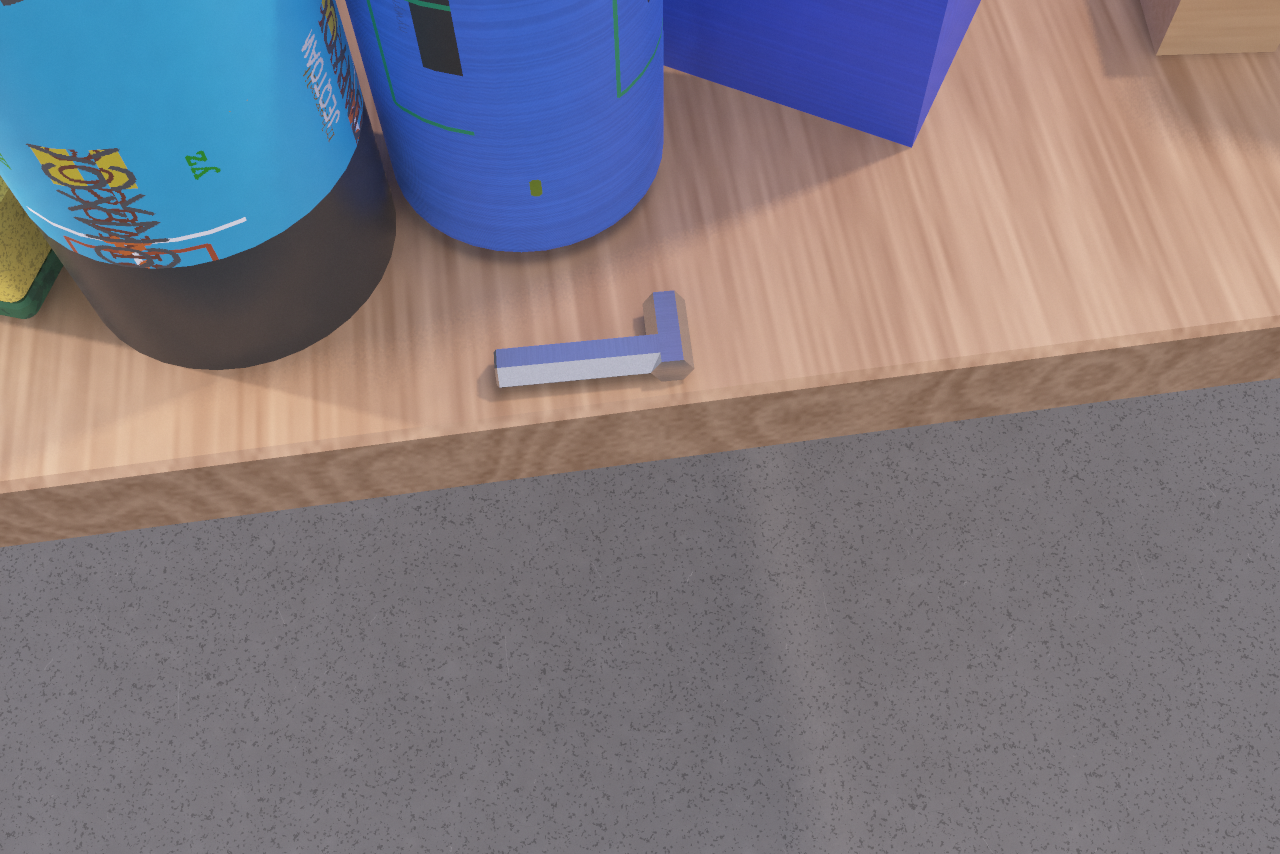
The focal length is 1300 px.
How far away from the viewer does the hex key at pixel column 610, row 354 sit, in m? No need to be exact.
0.29 metres
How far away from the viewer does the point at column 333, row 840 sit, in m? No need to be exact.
0.96 metres
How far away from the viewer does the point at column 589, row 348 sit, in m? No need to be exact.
0.29 metres
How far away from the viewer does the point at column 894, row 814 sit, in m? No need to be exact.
0.97 metres
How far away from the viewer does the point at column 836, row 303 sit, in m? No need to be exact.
0.30 metres
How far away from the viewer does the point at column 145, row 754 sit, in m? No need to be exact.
1.00 metres
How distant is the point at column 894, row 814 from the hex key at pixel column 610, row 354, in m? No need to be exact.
0.77 metres
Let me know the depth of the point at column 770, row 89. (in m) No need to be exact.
0.33 metres
